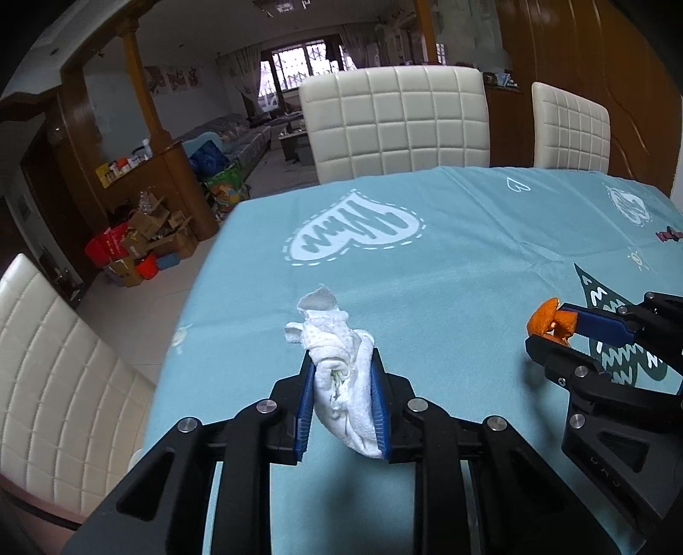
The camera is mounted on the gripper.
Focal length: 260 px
Query: Depth reading at the spot at (226,83)?
Result: approximately 150.1 in
Query: Please identify which of the spot at (506,337) and the spot at (244,340) is nearest the camera.
Result: the spot at (506,337)
Query: Please give distance of the spot at (208,101) from the spot at (506,337).
Result: approximately 206.6 in
Query: Estimate the distance between the camera and the spot at (474,314).
Result: approximately 7.9 in
Query: Is the spot at (208,101) or the spot at (207,207) the nearer one?
Result: the spot at (207,207)
Query: Along the viewing direction, how far away is the spot at (448,495)?
Result: approximately 1.6 in
